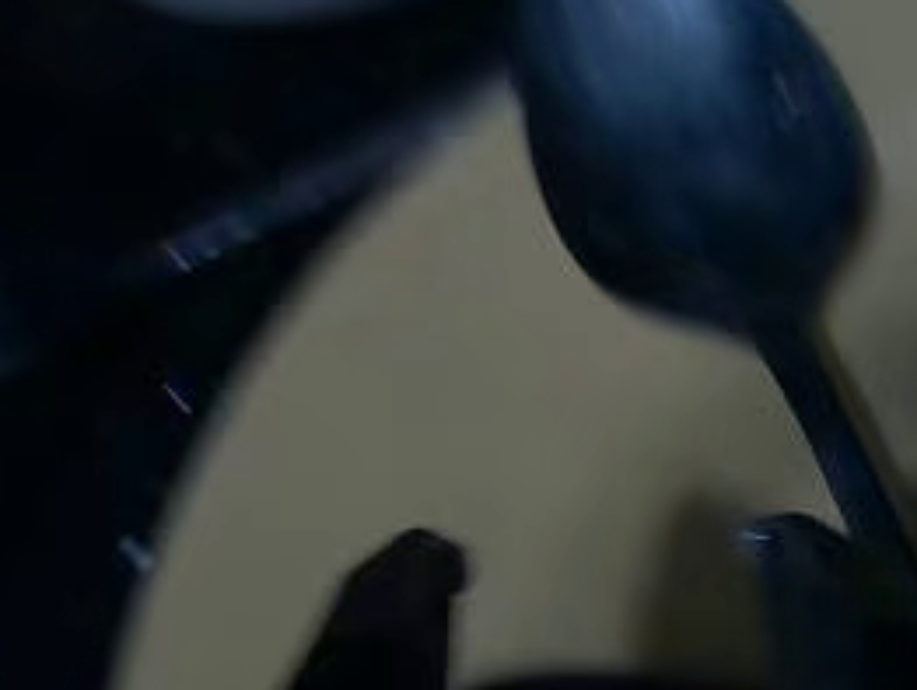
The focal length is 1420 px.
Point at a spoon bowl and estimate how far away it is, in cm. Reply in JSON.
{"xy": [691, 148], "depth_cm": 14.7}
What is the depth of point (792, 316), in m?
0.15
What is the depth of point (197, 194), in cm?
24.5
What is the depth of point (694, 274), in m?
0.15
